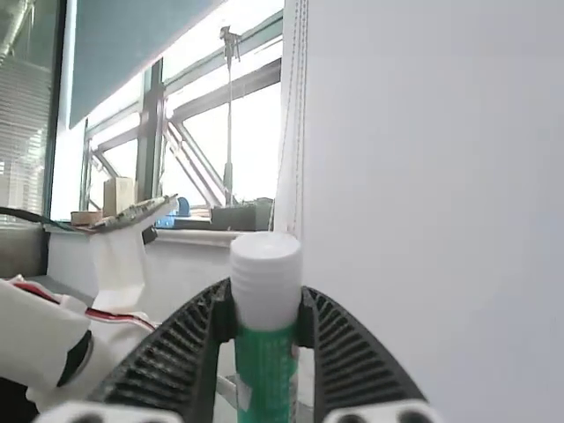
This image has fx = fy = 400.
Pixel column 377, row 22 is at a depth of 58.2 cm.
Relative to the camera, the glue stick near column 264, row 352 sits at a depth of 12.0 cm.
Between pixel column 44, row 104 and pixel column 115, row 23, the object deeper in the scene is pixel column 44, row 104.
Looking through the camera, pixel column 490, row 152 is about 44.9 cm away.
